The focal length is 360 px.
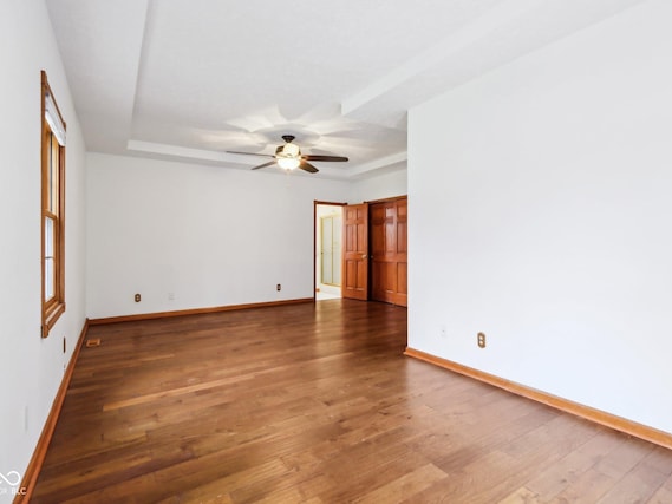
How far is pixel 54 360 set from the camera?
2544 millimetres

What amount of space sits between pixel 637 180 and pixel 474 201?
45.2 inches

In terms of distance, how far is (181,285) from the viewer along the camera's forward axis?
19.7ft

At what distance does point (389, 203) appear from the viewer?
6.98 m

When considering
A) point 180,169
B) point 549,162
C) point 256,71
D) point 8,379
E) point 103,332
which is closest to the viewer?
point 8,379

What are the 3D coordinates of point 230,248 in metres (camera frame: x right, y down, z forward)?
(-1.84, -0.06, 6.41)

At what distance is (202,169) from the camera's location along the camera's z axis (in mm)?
6156

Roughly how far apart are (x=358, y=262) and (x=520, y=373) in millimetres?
5037

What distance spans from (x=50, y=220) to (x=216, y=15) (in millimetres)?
1890

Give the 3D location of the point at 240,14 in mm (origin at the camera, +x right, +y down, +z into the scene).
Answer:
(-626, -1563, 2396)

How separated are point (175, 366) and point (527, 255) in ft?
10.7

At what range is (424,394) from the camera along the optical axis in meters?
2.74

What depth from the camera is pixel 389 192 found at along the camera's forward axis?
698cm

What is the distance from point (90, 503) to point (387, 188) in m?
6.23

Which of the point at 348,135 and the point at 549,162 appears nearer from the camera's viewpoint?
the point at 549,162

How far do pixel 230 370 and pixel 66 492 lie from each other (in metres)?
1.67

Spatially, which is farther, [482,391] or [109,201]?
[109,201]

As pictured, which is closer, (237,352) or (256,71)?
(256,71)

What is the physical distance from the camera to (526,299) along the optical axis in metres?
2.69

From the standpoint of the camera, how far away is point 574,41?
2378mm

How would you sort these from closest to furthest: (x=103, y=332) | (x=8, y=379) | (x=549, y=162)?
(x=8, y=379) < (x=549, y=162) < (x=103, y=332)

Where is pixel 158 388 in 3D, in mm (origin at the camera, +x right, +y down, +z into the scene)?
(-1416, 1100, 2945)

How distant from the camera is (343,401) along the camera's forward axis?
8.66 feet
